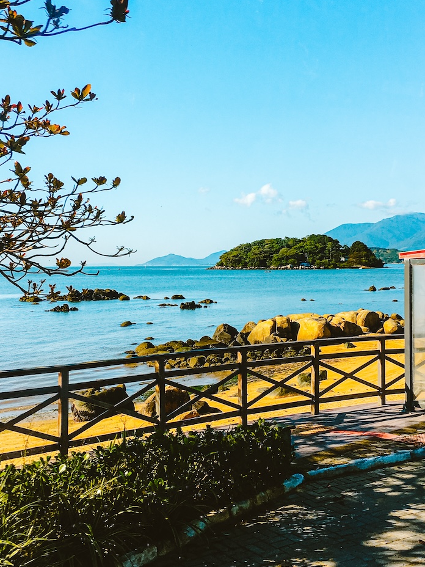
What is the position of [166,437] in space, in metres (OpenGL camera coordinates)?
(-0.52, -1.73, -6.50)

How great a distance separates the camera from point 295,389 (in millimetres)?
10851

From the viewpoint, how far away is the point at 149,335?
151 ft

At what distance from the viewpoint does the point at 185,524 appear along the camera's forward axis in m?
5.42

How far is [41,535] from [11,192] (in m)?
2.64

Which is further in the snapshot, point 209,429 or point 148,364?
point 148,364

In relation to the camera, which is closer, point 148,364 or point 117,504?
point 117,504

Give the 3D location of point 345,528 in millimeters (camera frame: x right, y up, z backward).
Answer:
(1304, -2394, -5632)

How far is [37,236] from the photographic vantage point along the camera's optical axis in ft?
15.5

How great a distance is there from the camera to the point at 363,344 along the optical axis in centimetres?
2945

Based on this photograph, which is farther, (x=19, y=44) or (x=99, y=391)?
(x=99, y=391)

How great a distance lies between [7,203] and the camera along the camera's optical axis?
4.69 metres

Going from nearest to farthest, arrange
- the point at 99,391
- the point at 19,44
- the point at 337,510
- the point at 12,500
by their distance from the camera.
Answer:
the point at 19,44, the point at 12,500, the point at 337,510, the point at 99,391

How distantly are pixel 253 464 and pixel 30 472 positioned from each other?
2462mm

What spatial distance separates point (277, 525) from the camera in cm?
580

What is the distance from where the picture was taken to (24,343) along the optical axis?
144 ft

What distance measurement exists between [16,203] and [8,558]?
262 cm

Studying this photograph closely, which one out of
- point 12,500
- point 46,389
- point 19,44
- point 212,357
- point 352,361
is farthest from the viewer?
point 212,357

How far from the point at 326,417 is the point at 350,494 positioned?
4054 millimetres

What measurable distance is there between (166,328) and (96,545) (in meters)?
46.7

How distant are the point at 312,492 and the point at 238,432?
109 cm

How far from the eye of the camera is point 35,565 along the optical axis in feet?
13.8

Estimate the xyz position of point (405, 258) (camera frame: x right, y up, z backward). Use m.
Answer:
(3.71, 0.48, -10.95)
